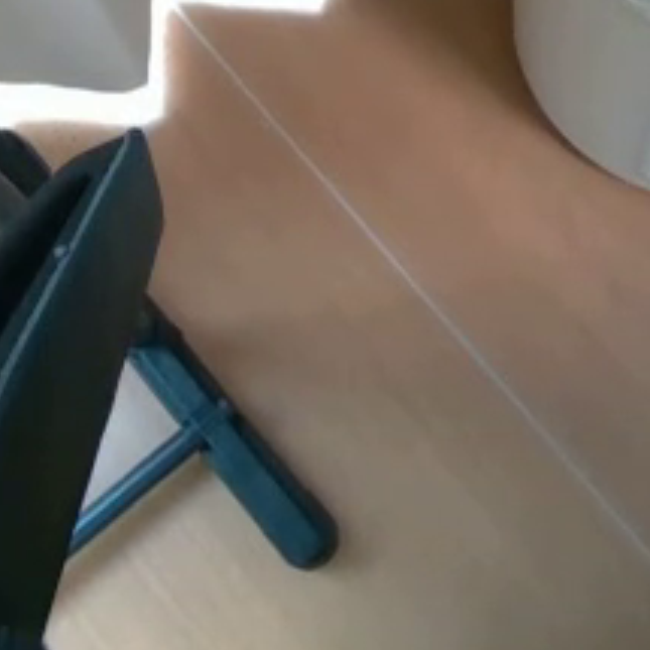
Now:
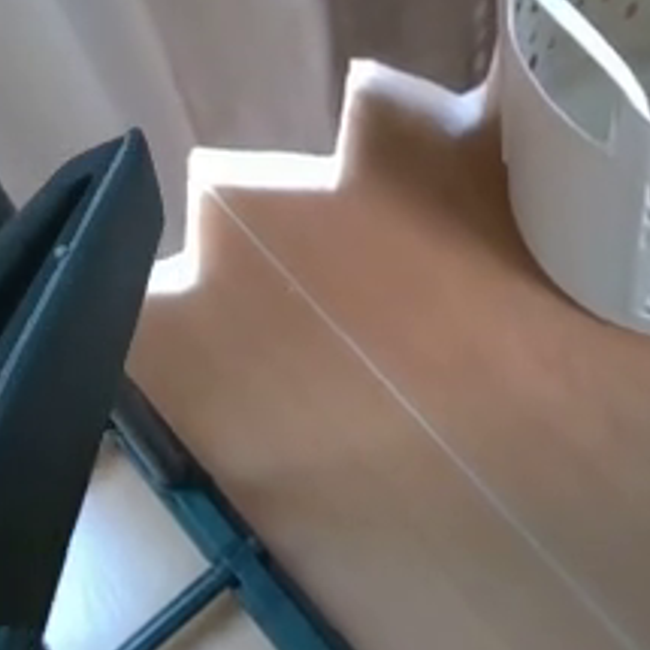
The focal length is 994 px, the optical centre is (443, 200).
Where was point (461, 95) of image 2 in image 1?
out of view
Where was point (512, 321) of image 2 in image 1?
[510, 171]
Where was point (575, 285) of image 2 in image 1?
[584, 137]
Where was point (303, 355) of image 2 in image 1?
[280, 199]
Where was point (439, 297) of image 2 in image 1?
[431, 140]
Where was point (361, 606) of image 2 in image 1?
[339, 471]
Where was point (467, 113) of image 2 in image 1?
out of view
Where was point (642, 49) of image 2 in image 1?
out of view
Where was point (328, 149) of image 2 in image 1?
out of view
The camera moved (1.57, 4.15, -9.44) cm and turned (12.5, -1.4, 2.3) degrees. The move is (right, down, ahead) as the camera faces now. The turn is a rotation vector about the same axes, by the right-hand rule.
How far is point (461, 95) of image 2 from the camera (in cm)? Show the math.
Match in image 1: out of view, so can't triangulate
Depth by eye ≈ 103.3 cm
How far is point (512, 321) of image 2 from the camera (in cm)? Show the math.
Match in image 1: (510, 171)
Lens distortion: small
With the camera's turn undone = (510, 171) rotated by (-12.5, 1.4, -2.3) degrees = (539, 387)
Shift in y = 387 - 321 = 66 px
Pixels from centre = 387 - 200 = 187 px
Depth = (focal length × move down - pixels from centre × move ahead) / shift = (994 × 4.15 - 187 × (-9.44)) / 66 = (4125.1 - (-1765.28)) / 66 = 5890.38 / 66 = 89.2 cm
